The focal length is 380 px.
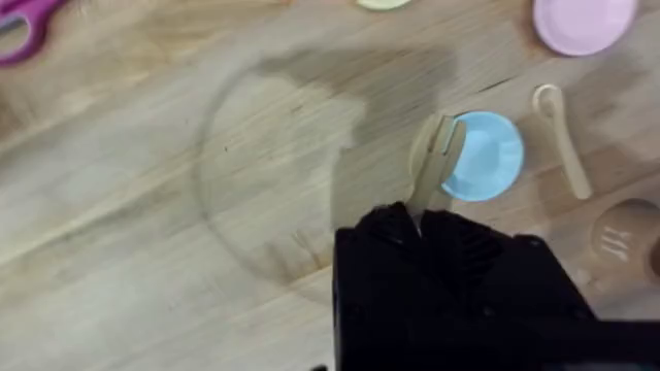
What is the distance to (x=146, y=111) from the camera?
0.343m

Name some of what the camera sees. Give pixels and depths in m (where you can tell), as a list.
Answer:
- pink plate (584, 24): 0.312 m
- fork (433, 155)

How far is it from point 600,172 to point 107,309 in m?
0.491

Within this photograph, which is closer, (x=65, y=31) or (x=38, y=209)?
(x=65, y=31)

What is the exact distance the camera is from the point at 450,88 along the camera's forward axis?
1.084 feet

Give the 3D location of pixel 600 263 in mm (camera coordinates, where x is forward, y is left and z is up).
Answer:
(356, -260, -70)

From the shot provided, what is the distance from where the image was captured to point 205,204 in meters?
0.357

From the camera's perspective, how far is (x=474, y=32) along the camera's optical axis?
321 mm

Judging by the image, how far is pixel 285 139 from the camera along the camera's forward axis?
13.53 inches

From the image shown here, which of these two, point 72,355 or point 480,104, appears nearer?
point 480,104

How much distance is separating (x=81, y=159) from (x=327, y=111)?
0.235 m

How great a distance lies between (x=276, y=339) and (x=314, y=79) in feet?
0.841

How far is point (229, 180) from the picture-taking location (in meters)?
0.352

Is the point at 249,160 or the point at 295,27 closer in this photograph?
the point at 295,27

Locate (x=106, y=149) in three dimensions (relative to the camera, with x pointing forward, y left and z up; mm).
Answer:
(350, 205, 37)

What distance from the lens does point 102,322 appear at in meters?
0.382

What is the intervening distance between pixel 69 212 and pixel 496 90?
0.414 meters

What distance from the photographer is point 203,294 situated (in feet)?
1.225
